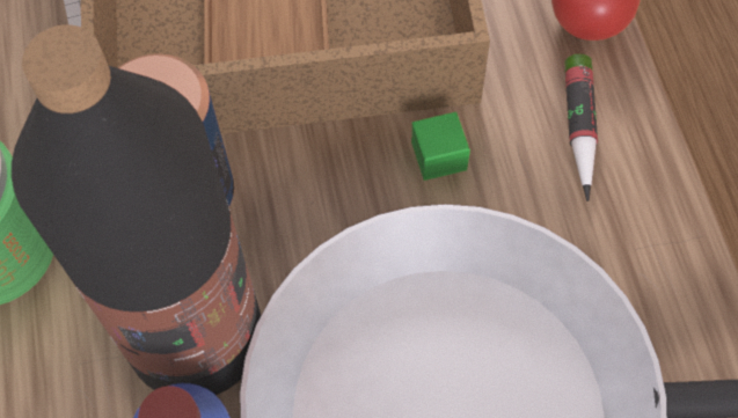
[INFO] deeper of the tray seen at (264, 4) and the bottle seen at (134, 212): tray
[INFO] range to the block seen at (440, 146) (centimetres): 70.5
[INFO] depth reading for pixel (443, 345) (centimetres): 67.3
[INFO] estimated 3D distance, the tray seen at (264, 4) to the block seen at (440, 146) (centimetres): 18.3
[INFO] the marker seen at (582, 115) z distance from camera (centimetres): 72.7
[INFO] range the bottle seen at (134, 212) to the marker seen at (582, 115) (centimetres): 37.2
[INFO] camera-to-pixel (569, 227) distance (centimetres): 71.1
